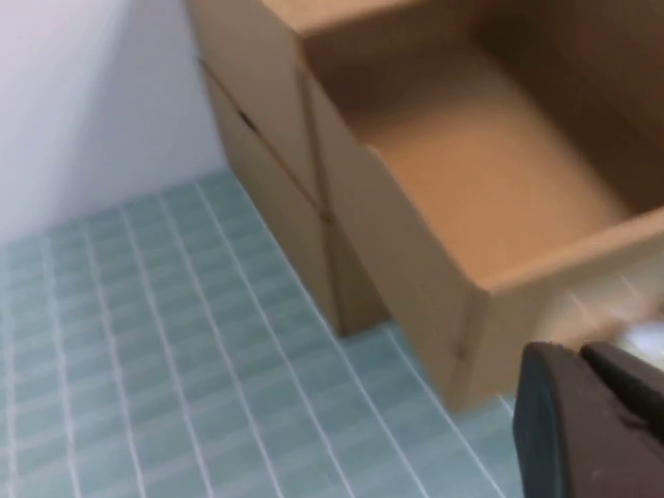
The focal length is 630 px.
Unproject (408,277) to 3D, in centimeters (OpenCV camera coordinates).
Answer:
(4.5, 1.4, 38.6)

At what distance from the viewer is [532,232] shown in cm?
43.7

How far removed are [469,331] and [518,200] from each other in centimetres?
15.9

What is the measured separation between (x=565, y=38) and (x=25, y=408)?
573 millimetres

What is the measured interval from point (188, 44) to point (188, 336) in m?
0.332

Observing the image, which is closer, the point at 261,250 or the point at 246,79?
the point at 246,79

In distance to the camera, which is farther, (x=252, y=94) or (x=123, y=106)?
(x=123, y=106)

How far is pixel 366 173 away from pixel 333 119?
44mm

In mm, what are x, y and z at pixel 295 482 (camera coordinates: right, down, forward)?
(-30, 176, 489)

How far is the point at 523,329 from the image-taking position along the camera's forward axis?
0.340 m

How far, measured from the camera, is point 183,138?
0.785m

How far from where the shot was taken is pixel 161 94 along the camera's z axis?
738 millimetres

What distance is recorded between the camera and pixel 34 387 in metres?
0.602

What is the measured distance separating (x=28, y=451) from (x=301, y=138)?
0.360m

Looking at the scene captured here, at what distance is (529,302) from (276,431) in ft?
0.925

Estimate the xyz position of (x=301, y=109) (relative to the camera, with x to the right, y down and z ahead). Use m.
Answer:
(-0.022, -0.099, 0.427)

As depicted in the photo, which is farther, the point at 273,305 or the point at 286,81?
the point at 273,305

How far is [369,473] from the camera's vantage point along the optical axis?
486 millimetres

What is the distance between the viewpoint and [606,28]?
47.7 centimetres

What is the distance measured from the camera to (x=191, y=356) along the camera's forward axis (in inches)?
23.81

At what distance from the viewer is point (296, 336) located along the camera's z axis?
1.983 ft
